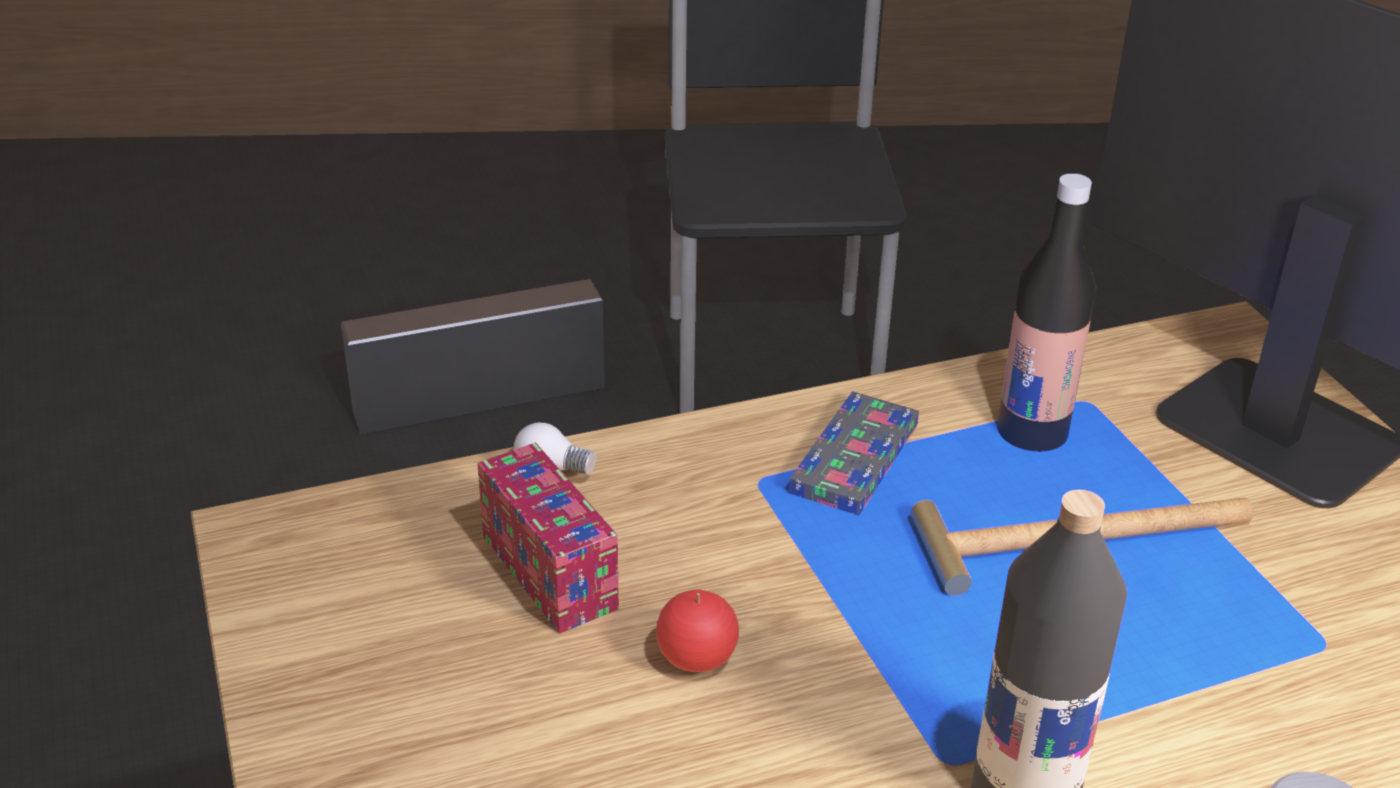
[request] Quick one: the bottle at (1052, 655) nearer the lens than pixel (856, 433)?
[reply] Yes
[request] For this image, determine the depth of pixel (403, 179). Answer in m. Use a full sentence.
[reply] From the look of it, pixel (403, 179) is 4.06 m from the camera.
[request] depth of the box at (854, 453)
Answer in m. Use a full sentence.
[reply] The box at (854, 453) appears at a camera distance of 1.67 m.
